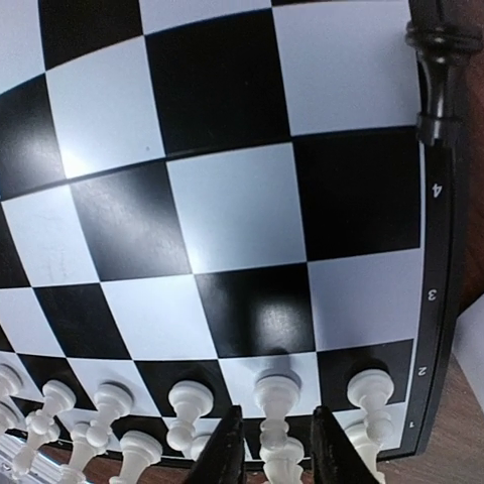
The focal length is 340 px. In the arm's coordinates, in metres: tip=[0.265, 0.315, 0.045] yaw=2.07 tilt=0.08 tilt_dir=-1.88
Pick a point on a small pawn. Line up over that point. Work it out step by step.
Small pawn: pixel (190, 397)
Going straight down, the gripper lands at: (279, 397)
Error right in the picture: about -0.031 m
Error up in the picture: about -0.004 m
Picture right, in the arm's axes = (cos(yaw), sin(yaw)) = (cos(2.07), sin(2.07)) = (-0.479, 0.878)
Picture up, in the arm's axes = (-sin(yaw), cos(yaw)) = (-0.878, -0.479)
Move = error right * picture right + error up * picture up = -0.031 * (-0.479, 0.878) + (-0.004) * (-0.878, -0.479) = (0.018, -0.025) m
New position = tip + move = (0.265, 0.315) + (0.018, -0.025) = (0.283, 0.290) m
Length of the move = sqrt(0.018^2 + (-0.025)^2) = 0.031 m
Lined up already (within 0.02 m)? 0.031 >= 0.02, so no
